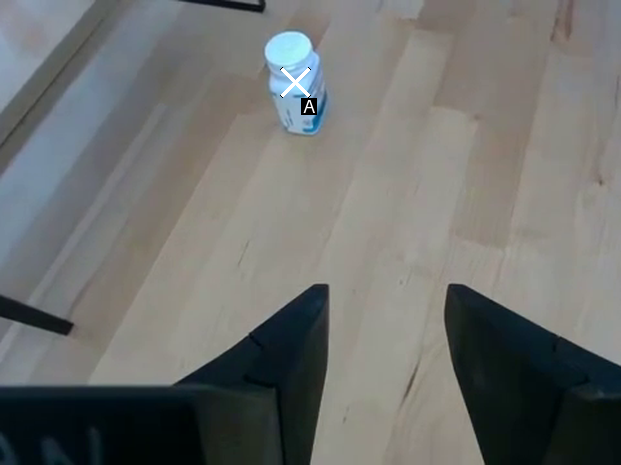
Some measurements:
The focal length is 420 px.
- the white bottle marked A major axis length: 0.090 m
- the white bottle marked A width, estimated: 0.048 m
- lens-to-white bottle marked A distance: 0.351 m
